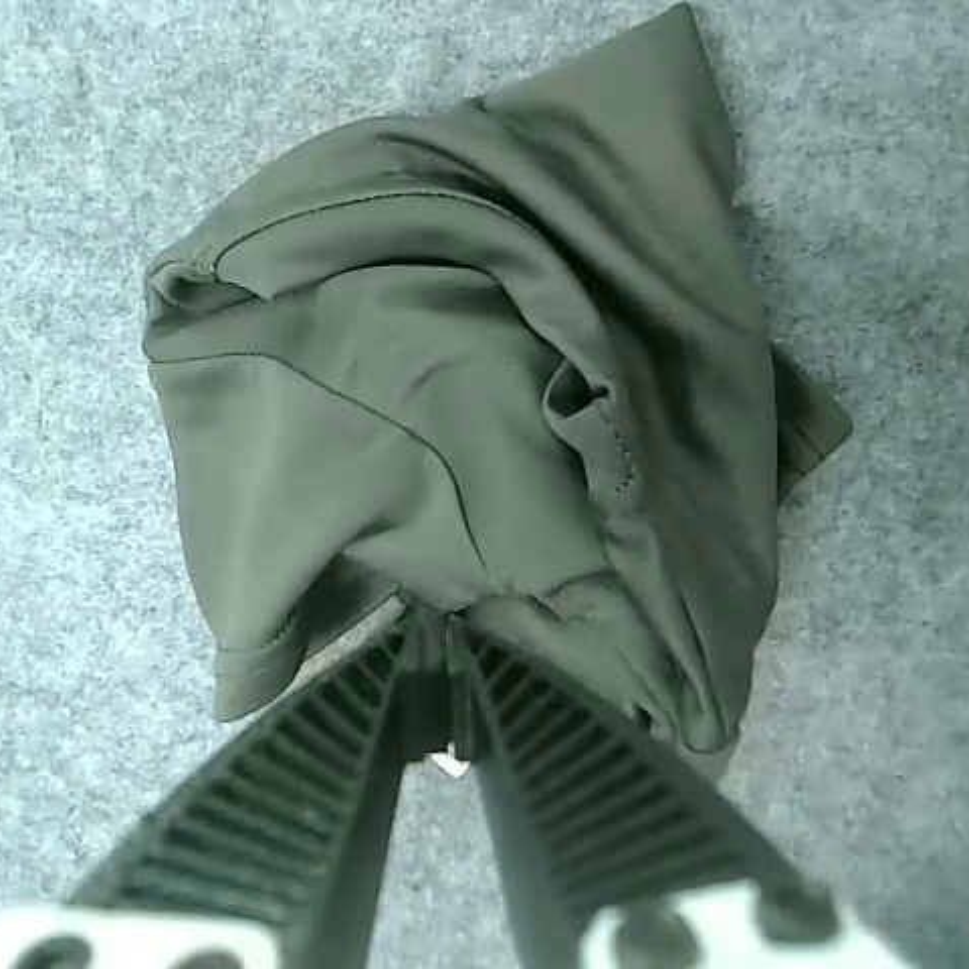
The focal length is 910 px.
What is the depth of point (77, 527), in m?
0.270
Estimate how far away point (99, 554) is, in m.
0.270
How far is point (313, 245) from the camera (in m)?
0.213
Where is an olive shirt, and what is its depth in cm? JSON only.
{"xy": [469, 372], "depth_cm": 20.6}
